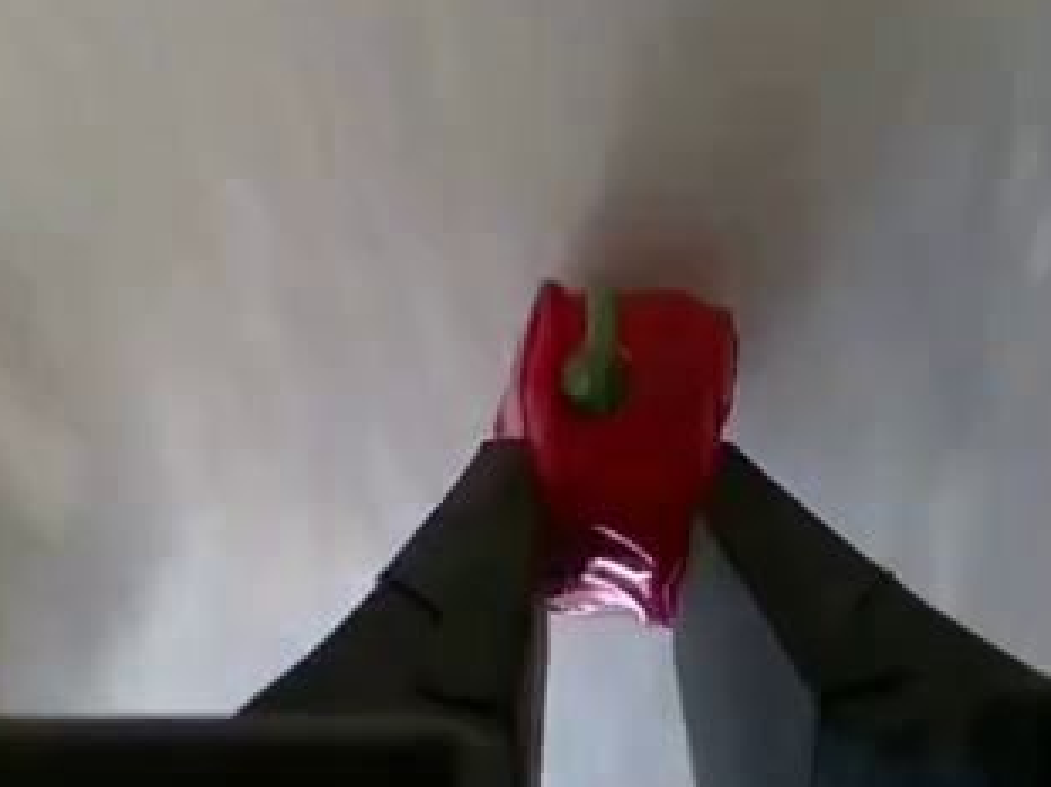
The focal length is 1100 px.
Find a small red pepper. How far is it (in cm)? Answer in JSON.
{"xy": [613, 427], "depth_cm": 9.7}
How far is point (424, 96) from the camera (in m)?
0.110
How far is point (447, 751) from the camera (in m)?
0.040
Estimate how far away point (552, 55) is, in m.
0.105
